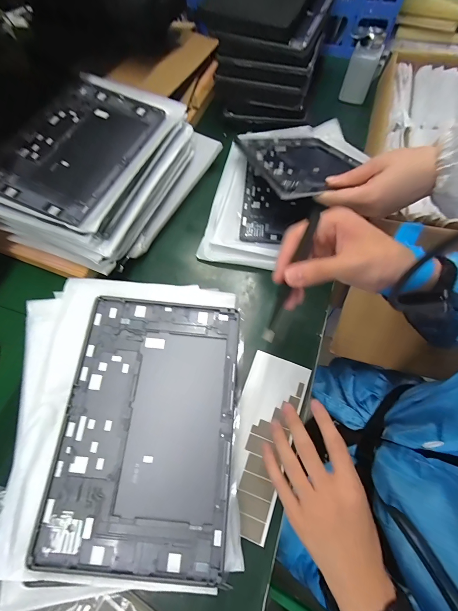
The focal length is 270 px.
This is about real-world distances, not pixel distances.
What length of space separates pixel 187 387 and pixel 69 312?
0.16 meters

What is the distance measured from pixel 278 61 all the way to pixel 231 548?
678mm

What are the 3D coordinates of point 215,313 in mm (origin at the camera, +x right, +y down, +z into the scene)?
(-17, 11, 321)

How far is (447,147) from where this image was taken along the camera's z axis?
306 millimetres

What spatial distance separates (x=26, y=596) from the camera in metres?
0.21

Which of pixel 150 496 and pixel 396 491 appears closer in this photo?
pixel 150 496

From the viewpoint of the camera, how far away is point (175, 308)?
1.051 feet

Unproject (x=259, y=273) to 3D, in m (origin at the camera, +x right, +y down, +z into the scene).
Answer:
(0.047, -0.048, 0.451)

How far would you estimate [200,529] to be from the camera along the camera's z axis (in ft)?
0.76

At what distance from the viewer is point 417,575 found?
0.947 feet

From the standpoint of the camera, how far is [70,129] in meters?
0.43

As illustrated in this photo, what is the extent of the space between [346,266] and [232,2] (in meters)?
0.67

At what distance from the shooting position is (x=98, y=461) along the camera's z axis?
248 millimetres

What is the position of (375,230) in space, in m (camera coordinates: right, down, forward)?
(0.131, -0.066, 0.262)

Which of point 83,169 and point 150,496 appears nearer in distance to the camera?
point 150,496

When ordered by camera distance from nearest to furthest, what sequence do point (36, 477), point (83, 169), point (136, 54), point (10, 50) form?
point (36, 477) → point (83, 169) → point (136, 54) → point (10, 50)

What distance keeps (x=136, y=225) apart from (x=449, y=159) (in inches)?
15.63

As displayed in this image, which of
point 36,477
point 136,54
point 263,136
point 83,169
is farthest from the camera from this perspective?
point 136,54

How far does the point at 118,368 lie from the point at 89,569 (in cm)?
17.3

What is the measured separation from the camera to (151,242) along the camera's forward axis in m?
0.46

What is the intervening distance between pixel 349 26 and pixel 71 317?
86.4 cm

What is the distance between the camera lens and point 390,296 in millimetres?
304
